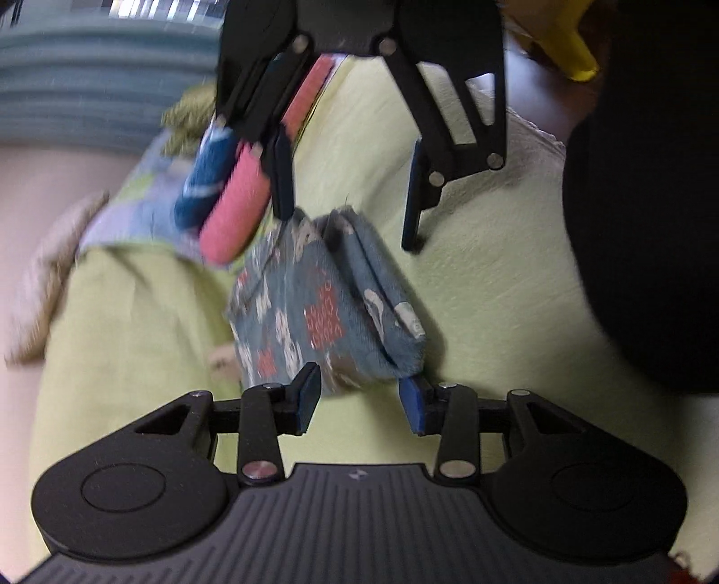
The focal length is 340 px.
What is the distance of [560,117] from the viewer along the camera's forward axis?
0.51m

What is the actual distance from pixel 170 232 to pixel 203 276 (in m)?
0.14

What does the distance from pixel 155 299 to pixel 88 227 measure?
1.069 ft

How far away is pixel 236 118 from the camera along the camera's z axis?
0.12m

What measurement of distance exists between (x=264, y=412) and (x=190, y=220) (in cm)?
72.0

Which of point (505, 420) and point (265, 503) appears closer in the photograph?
point (265, 503)

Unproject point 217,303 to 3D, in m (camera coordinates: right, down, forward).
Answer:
(-0.311, 0.021, 0.686)

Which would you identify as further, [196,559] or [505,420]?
[505,420]

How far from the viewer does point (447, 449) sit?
0.219 feet

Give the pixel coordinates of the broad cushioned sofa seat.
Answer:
(485, 279)

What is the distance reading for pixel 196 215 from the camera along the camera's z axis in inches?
26.30

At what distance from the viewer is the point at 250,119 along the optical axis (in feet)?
0.39

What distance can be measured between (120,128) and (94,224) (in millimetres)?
988

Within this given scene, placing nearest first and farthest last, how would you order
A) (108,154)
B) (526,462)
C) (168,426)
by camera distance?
(526,462)
(168,426)
(108,154)

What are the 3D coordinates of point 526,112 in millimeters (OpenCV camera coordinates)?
(358, -392, 592)

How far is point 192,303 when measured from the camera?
2.083 ft

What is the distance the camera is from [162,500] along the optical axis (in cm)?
4.4

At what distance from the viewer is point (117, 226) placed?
0.65 meters
